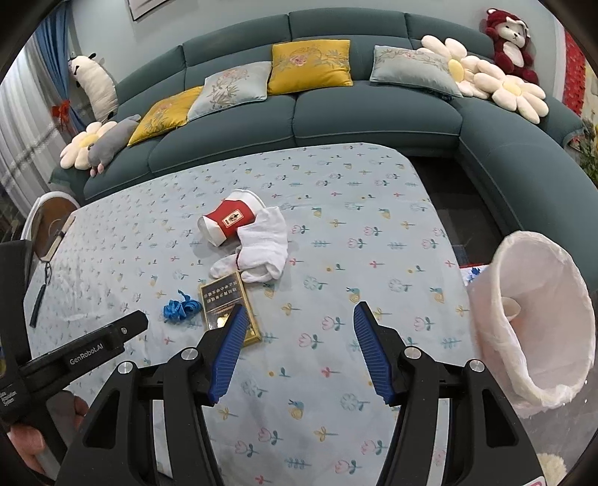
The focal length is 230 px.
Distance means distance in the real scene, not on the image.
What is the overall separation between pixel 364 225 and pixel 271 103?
82.8cm

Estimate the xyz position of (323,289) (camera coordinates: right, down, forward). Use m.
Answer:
(0.025, 0.042, 0.256)

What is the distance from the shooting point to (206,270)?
0.985 ft

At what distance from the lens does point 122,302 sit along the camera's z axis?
28.7 centimetres

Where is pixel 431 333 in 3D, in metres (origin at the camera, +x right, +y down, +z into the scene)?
(0.135, 0.084, 0.201)

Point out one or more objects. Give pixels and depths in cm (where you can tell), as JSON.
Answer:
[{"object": "carton", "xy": [224, 299], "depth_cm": 25.4}, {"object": "white-lined bin", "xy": [538, 317]}]

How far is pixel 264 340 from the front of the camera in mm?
229

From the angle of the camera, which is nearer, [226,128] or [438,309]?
[438,309]

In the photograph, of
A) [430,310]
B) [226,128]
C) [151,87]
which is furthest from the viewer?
[151,87]

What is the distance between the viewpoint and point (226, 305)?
0.811ft

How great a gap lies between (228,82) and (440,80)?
98.8 centimetres

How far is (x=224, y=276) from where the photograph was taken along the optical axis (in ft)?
0.896

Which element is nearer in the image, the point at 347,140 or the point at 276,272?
the point at 276,272

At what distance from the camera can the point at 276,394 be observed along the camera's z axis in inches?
7.57

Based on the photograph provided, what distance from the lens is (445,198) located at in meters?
0.899

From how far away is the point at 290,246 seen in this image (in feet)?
0.990

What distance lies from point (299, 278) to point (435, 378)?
0.696 feet

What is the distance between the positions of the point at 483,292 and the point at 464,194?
96.1 centimetres
